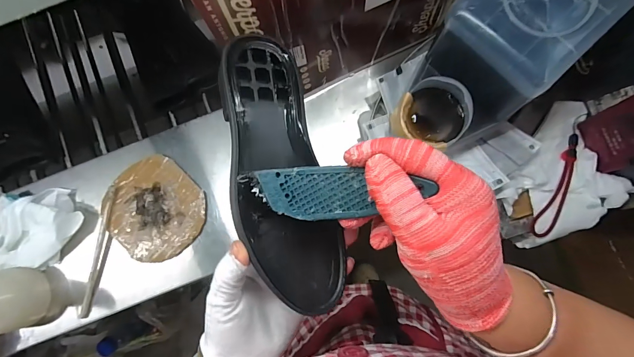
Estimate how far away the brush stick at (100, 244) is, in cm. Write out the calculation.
Edge pixels: (114, 185), (85, 318)
Physical size ≈ 20.6 cm
Size in pixels = sqrt((114 - 85)^2 + (318 - 185)^2) = 136 px
Focal length ≈ 340 px
Depth = focal length * physical size / size in pixels = 340 * 20.6 / 136 = 51.5 cm
